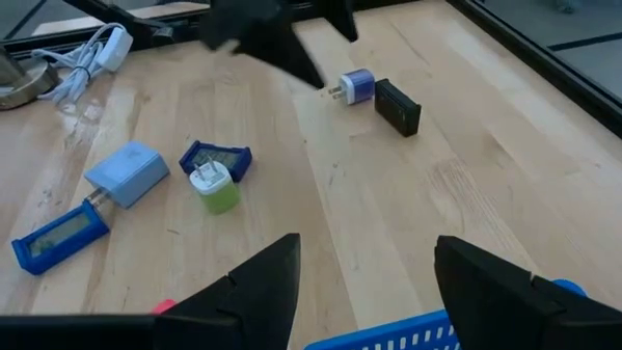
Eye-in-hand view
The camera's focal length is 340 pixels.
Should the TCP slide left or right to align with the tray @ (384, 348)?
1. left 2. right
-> 2. right
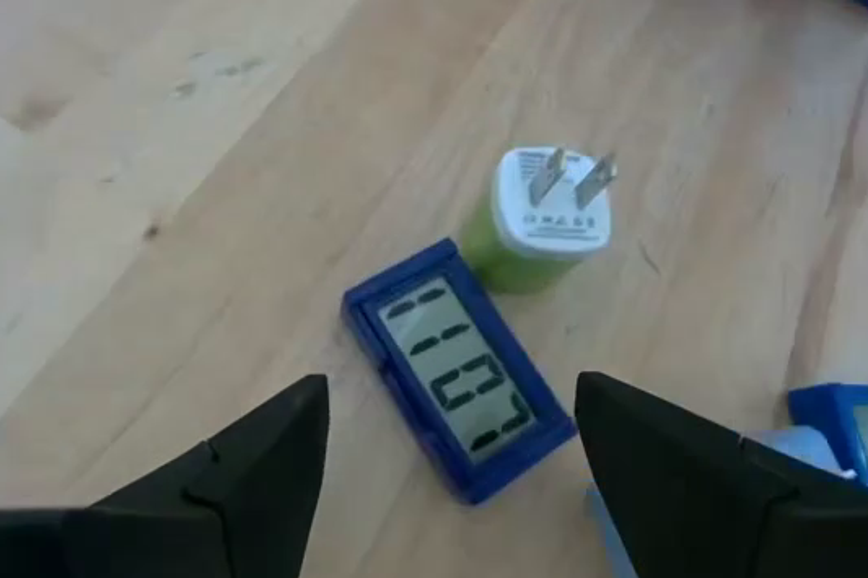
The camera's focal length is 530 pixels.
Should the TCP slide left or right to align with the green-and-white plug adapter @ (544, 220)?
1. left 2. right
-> 2. right
